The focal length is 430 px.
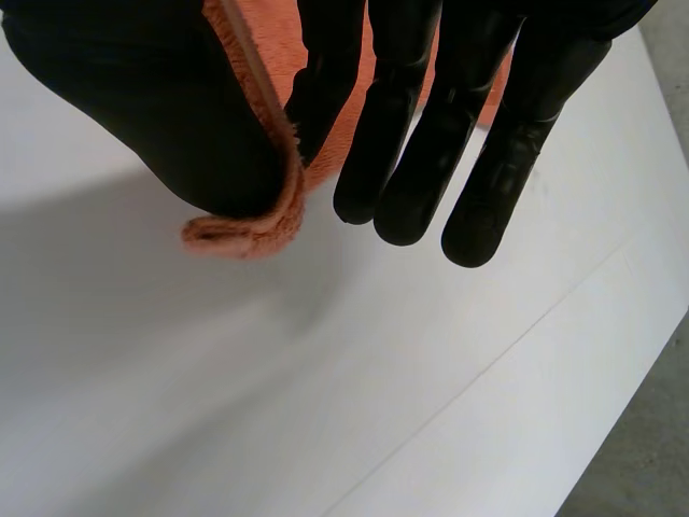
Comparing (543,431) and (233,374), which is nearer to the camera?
(233,374)

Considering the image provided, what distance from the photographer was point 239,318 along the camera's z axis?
197mm

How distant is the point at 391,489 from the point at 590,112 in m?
0.422

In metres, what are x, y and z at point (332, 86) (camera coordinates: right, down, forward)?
(-0.003, -0.056, 0.140)

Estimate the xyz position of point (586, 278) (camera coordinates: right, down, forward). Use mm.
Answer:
(221, 21, 380)

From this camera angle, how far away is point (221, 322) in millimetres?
192

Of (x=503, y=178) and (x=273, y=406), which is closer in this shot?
(x=503, y=178)

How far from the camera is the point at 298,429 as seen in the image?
20.3cm

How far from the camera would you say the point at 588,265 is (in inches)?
15.13

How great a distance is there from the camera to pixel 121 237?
0.173m

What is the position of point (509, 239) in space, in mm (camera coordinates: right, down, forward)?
(130, -12, 326)

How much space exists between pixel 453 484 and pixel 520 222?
0.199 metres

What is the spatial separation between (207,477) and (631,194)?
49.9cm

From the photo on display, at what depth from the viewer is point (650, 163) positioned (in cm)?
51.1

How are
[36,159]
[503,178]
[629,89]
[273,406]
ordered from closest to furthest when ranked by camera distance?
1. [503,178]
2. [36,159]
3. [273,406]
4. [629,89]

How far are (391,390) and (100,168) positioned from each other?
181mm

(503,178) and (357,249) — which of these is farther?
(357,249)

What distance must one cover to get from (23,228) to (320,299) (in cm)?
13.1

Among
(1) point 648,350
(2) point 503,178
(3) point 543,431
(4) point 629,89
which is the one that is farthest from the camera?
(4) point 629,89

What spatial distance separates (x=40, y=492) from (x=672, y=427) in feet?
3.130

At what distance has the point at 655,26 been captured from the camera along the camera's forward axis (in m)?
0.571

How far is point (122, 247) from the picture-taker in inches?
6.80

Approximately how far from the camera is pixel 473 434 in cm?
26.8
